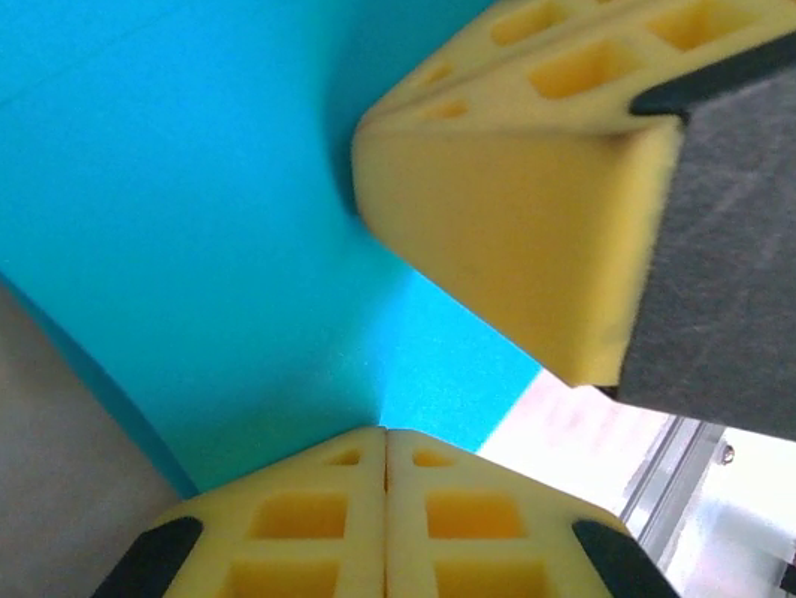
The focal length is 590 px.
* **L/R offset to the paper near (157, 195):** left 2.4 centimetres
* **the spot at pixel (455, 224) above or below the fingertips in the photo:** above
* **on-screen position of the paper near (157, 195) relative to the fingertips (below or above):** above
